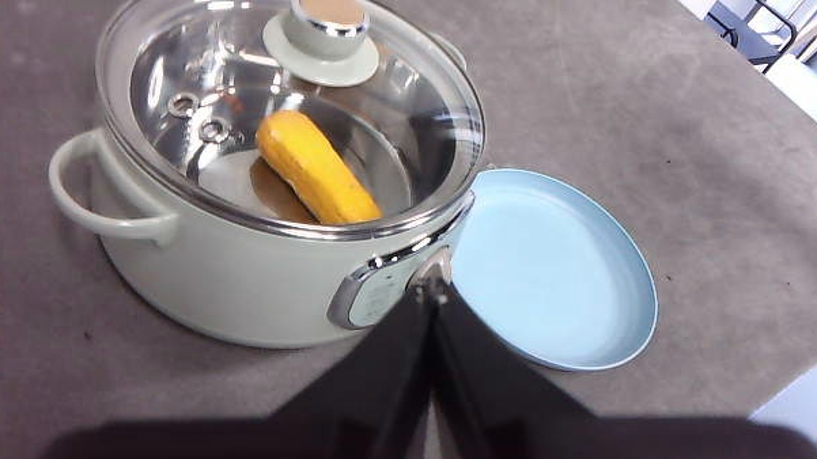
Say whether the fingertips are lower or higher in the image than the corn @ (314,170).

Lower.

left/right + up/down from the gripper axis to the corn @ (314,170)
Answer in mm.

76 millimetres left, 67 millimetres down.

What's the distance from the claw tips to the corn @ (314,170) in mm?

283 millimetres.

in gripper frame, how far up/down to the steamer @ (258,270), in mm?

90 millimetres down.

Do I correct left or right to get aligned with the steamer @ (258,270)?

Left.

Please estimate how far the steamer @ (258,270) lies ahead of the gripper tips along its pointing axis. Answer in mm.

172 millimetres.

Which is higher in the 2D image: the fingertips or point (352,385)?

The fingertips.

